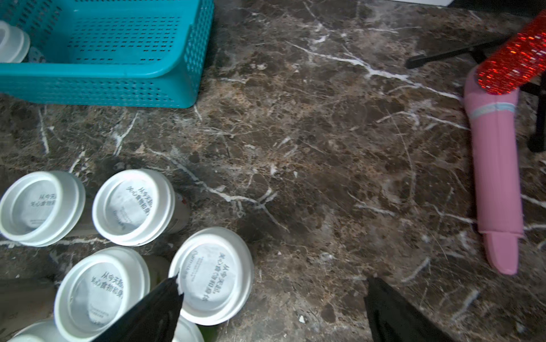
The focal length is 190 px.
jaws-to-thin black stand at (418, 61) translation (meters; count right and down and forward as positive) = (+0.212, -0.102, +0.257)
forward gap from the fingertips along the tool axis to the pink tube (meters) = 0.177
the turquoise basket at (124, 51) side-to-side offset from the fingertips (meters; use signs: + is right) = -0.258
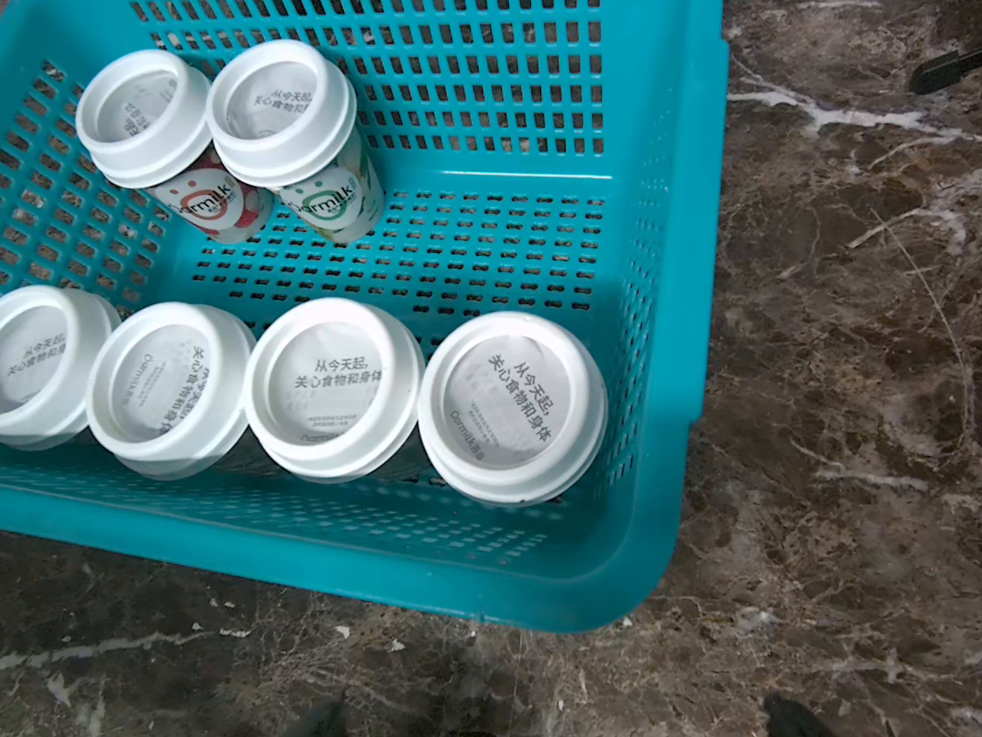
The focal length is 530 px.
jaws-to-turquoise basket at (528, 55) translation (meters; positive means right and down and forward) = (-0.013, -0.120, +0.249)
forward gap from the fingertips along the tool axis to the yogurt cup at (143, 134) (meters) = 0.224
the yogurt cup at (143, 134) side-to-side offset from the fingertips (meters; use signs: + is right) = -0.200
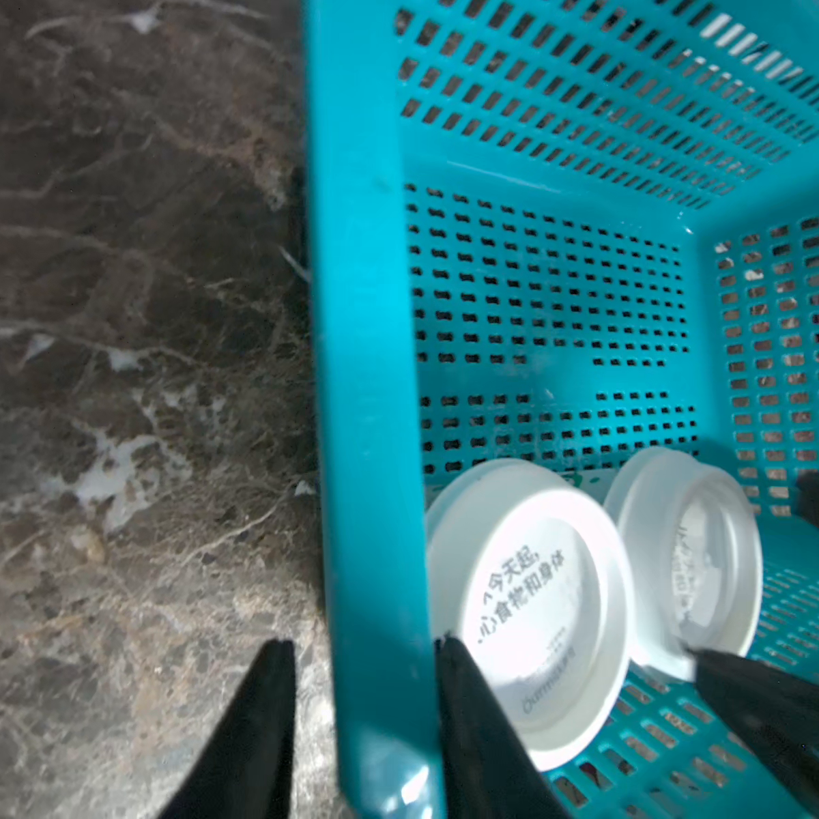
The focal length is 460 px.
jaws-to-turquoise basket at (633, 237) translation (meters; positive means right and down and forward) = (+0.167, -0.042, +0.234)
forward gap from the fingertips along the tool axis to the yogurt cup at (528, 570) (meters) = 0.029
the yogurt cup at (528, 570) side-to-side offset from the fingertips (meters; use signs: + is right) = +0.044
